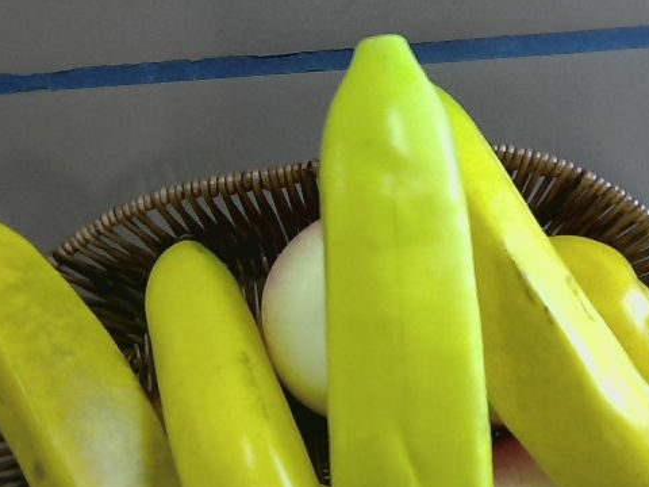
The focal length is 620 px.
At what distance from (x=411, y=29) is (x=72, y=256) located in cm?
17.8

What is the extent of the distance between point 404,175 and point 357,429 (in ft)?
0.142

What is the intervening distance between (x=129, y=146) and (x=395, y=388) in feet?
0.762

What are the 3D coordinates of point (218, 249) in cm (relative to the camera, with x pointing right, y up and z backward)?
(-4.7, -0.3, -28.0)

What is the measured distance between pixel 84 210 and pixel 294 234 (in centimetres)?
10.4

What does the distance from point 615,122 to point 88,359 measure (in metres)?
0.241

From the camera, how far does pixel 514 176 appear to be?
247mm

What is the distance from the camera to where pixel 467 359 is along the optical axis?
103 millimetres

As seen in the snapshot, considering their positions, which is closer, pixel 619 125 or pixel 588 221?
pixel 588 221

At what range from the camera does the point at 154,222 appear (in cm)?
26.3

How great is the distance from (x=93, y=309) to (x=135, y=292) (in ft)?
0.060

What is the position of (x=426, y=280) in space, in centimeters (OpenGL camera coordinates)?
(1.7, -0.6, -10.4)

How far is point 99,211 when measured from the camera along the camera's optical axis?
0.301 metres

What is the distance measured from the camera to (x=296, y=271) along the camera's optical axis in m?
0.223

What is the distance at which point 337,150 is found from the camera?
11.3 centimetres

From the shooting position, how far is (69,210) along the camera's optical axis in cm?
30.2

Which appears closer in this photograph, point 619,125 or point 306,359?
point 306,359

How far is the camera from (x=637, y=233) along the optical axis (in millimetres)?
241

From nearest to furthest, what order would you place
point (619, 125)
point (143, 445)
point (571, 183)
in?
point (143, 445) → point (571, 183) → point (619, 125)

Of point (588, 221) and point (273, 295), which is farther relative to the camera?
point (588, 221)

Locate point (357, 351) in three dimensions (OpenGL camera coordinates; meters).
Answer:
(0.006, -0.018, -0.106)

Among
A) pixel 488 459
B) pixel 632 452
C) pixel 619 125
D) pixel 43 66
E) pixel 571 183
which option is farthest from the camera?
pixel 43 66

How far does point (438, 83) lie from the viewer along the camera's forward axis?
285mm
